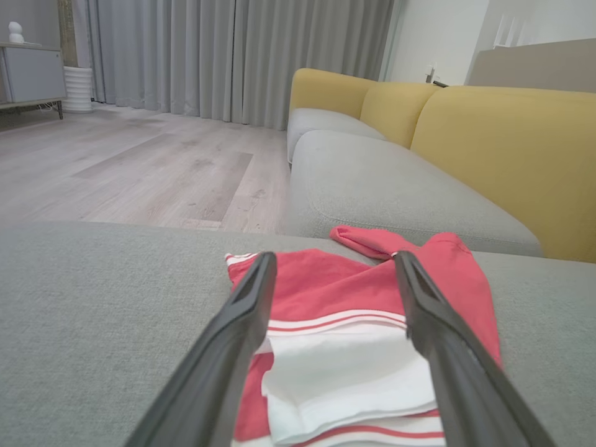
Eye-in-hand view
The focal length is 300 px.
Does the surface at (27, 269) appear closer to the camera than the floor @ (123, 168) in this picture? Yes.
